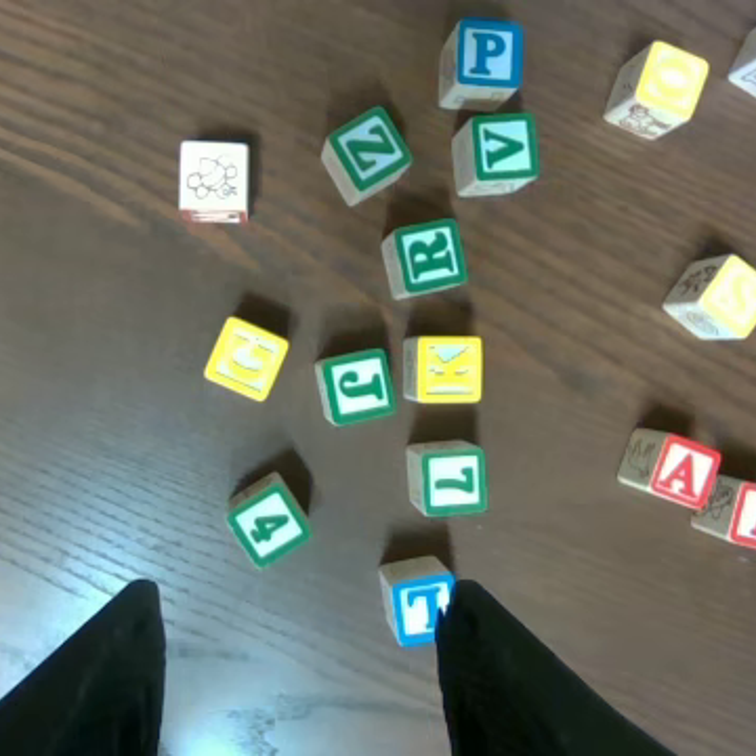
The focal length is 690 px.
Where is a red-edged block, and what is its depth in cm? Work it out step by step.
Location: (691, 463)
Edges: (674, 499), (697, 443)
Apparent size = √((697 − 674)² + (499 − 443)²) = 61 px
Actual size ≈ 2.9 cm
Depth = focal length × actual size ÷ apparent size = 690 × 2.9 ÷ 61 = 32.8 cm
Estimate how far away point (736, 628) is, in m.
0.358
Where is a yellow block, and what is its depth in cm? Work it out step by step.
Location: (242, 364)
Edges: (214, 345), (278, 373)
Apparent size = √((278 − 214)² + (373 − 345)²) = 70 px
Actual size ≈ 3.1 cm
Depth = focal length × actual size ÷ apparent size = 690 × 3.1 ÷ 70 = 30.6 cm
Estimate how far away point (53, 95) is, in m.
0.326
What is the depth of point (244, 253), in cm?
33.4
